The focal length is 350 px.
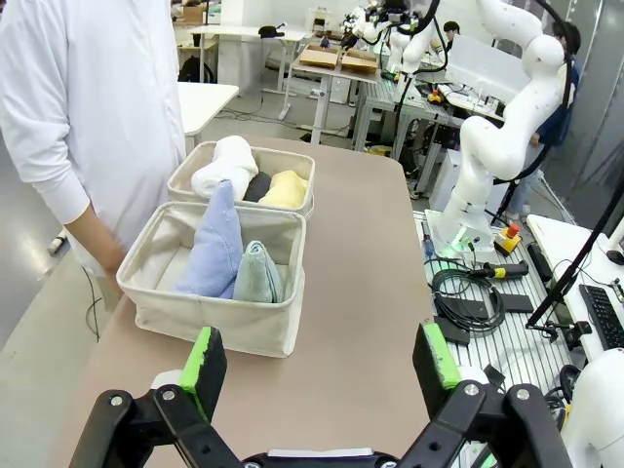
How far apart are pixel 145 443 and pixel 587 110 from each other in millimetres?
3891

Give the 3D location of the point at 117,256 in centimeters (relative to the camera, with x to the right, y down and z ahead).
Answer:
(-40.5, 3.9, 66.3)

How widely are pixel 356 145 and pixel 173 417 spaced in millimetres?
2667

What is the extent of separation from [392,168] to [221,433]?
932 mm

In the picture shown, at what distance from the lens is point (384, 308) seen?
0.668 meters

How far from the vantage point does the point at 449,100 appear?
2.099 meters

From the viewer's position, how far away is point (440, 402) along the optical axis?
0.355ft

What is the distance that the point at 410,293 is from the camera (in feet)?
2.317

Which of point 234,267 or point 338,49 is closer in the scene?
point 234,267

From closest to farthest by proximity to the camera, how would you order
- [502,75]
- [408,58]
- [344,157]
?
[344,157], [502,75], [408,58]

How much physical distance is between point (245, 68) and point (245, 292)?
13.171 feet

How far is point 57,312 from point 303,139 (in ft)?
8.404

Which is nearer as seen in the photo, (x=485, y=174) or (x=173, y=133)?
(x=173, y=133)

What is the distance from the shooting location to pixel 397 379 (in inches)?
21.77

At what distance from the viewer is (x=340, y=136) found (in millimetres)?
3452

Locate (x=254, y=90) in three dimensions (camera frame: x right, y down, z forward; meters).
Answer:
(-0.723, -1.913, 4.253)

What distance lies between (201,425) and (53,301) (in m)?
1.931

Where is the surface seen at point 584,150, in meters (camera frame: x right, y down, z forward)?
(2.673, -0.857, 2.638)

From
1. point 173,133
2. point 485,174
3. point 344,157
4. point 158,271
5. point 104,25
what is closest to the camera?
point 104,25

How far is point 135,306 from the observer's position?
58.5cm

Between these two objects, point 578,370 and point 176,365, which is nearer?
point 176,365

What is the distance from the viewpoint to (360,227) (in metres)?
0.852

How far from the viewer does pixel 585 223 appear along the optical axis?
105.99 inches
